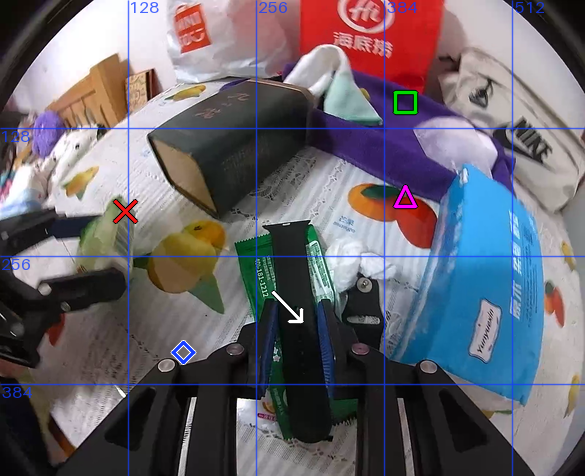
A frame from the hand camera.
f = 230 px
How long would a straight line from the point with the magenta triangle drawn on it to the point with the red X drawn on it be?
22.5 cm

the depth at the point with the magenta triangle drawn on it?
18.1 cm

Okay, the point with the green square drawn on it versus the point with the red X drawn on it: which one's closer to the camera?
the point with the red X drawn on it

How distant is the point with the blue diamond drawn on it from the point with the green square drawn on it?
40.8 cm

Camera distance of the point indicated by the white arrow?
11.8 cm

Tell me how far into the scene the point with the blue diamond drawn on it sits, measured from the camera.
11.3 cm

